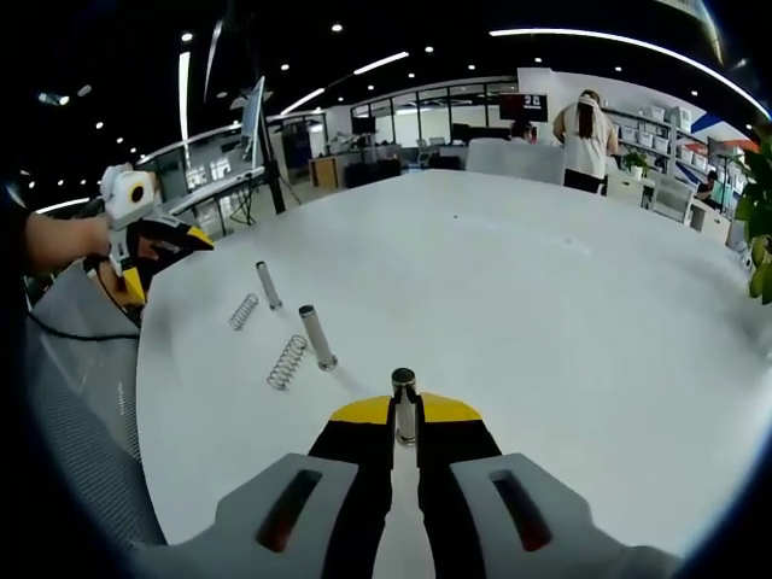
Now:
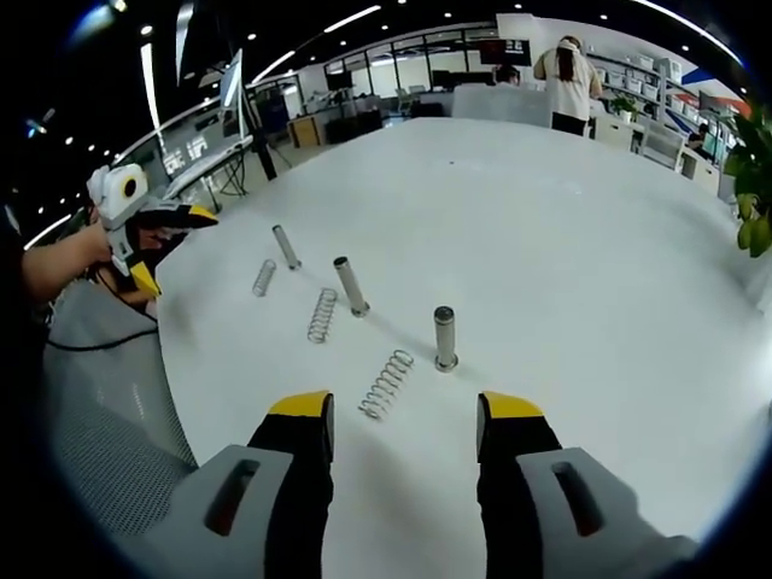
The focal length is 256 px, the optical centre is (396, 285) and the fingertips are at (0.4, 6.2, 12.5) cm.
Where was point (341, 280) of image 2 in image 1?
[307, 329]
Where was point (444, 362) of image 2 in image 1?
[406, 436]
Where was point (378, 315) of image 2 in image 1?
[344, 371]
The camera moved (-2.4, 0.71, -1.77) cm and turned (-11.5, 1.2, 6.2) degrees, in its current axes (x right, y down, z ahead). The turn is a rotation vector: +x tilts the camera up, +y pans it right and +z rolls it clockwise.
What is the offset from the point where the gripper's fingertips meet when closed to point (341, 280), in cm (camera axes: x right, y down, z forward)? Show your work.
In image 1: (307, 329)
Lens distortion: too large to triangulate
Depth by eye ≈ 19.8 cm
Right of the camera = (x - centre x) × depth / focal length = (341 - 396) × 19.8 / 256 = -4.3 cm
Down from the camera = (y - centre y) × depth / focal length = (280 - 285) × 19.8 / 256 = -0.4 cm
Offset = (right, down, depth) - fingertips = (-4.3, -0.4, 19.8) - (0.4, 6.2, 12.5) = (-4.7, -6.6, 7.3) cm
Between the fingers? no
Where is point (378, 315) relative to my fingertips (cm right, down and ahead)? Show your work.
In image 1: (344, 371)
Lens distortion: small
Without the rotation = (344, 371) rotated by (11.5, -1.2, -6.2) degrees = (347, 322)
Parallax in x = 347 - 378 = -31 px
Pixels from centre = 347 - 396 = -49 px
Depth = (focal length × move right - pixels from centre × move ahead) / parallax = (256 × (-2.4) - (-49) × (-1.77)) / (-31) = (-614.4 - 86.73) / (-31) = -701.13 / (-31) = 22.6 cm
Right of the camera = (x - centre x) × depth / focal length = (378 - 396) × 22.6 / 256 = -1.6 cm
Down from the camera = (y - centre y) × depth / focal length = (315 - 285) × 22.6 / 256 = 2.6 cm
Offset = (right, down, depth) - fingertips = (-1.6, 2.6, 22.6) - (0.4, 6.2, 12.5) = (-2.0, -3.6, 10.1) cm
Between the fingers? no
